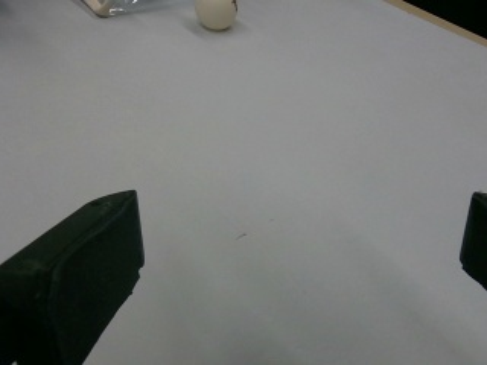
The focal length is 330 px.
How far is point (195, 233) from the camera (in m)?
0.169
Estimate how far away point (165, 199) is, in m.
0.180
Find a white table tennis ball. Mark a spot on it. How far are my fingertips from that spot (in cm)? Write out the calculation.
Where the fingertips would meet: pixel (299, 201), depth: about 11.2 cm
White table tennis ball: pixel (212, 19), depth: about 30.0 cm
Ahead = object depth - fingertip depth = 30.0 - 11.2 = 18.8 cm
Right of the fingertips: about -6.4 cm
Down from the fingertips: about -15.5 cm
Total distance = sqrt(ahead^2 + right^2 + down^2) = sqrt(18.8^2 + (-6.4)^2 + (-15.5)^2) = 25.2 cm
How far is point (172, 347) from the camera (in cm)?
13.3
